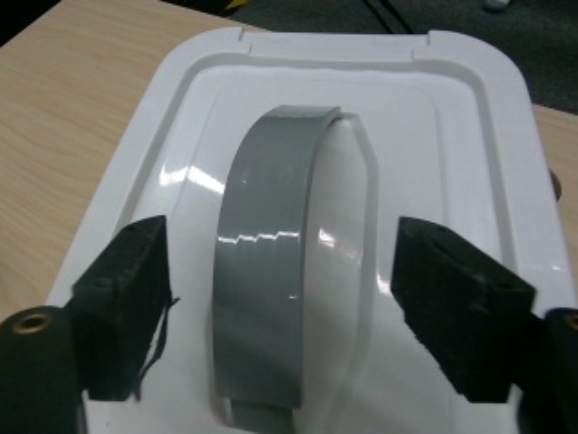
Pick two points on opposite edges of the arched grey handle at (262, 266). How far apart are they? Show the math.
Real span ≈ 2.4 cm
Endpoints: (214, 260), (302, 271)
Span in pixels = √((302 − 214)² + (271 − 260)²) = 89 px
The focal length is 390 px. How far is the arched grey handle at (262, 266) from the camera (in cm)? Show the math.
Distance = focal length × real span ÷ span in pixels = 390 × 2.4 ÷ 89 = 10.5 cm
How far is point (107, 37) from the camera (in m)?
0.444
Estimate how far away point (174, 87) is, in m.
0.196
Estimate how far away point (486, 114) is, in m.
0.162
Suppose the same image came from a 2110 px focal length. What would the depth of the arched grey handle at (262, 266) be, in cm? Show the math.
Distance = focal length × real span ÷ span in pixels = 2110 × 2.4 ÷ 89 = 56.9 cm
